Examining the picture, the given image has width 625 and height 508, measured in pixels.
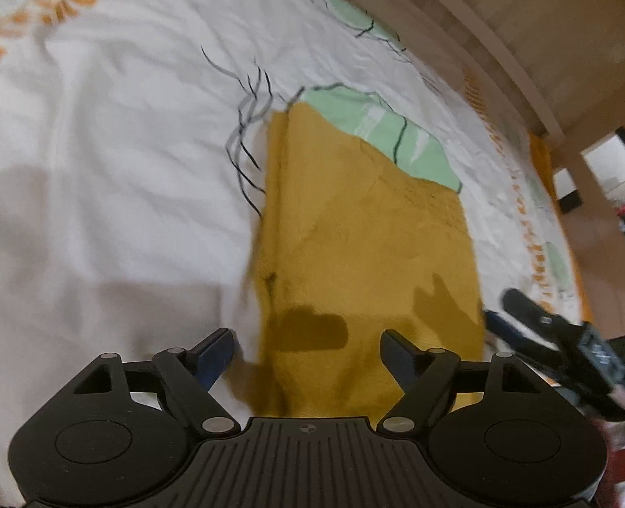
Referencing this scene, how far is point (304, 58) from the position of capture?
314 mm

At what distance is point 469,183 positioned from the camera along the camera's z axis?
38.3cm

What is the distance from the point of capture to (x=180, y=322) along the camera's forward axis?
0.130 m

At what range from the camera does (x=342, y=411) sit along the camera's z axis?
144mm

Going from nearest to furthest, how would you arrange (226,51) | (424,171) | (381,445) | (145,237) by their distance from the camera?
(381,445) < (145,237) < (226,51) < (424,171)

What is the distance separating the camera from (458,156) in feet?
1.406

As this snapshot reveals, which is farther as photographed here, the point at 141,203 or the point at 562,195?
the point at 562,195

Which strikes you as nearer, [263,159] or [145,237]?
[145,237]

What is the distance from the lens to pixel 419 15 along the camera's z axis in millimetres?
713

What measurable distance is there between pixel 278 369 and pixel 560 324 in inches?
7.13

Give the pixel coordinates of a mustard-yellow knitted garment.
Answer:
[365, 245]

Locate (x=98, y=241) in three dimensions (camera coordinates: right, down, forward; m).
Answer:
(-0.100, -0.007, 0.119)

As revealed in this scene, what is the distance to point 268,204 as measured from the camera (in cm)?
18.6

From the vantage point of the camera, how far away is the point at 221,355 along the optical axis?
115 mm

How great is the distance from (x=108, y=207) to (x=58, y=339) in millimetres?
69

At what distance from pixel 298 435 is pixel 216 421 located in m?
0.019

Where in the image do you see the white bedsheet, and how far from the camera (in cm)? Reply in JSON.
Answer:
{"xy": [118, 163], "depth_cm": 14.1}

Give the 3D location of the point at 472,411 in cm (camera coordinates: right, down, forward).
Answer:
(3.9, 3.8, 6.0)

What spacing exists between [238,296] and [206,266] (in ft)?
0.073
